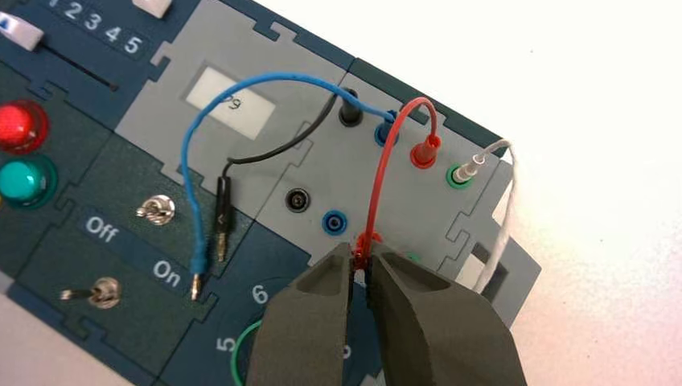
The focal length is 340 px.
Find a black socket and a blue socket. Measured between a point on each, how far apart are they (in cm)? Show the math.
Black socket: pixel (300, 199), depth: about 18.8 cm
Blue socket: pixel (334, 221), depth: about 18.8 cm
Gap in the image plane: about 2.2 cm
Depth gap = 18.8 - 18.8 = 0.0 cm
Straight-line distance = sqrt(gap in the image plane^2 + depth gap^2) = sqrt(2.2^2 + 0.0^2) = 2.2 cm
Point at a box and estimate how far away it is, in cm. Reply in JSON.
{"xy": [242, 129], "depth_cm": 19.6}
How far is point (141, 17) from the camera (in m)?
0.205
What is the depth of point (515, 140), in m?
0.275
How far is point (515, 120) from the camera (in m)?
0.277
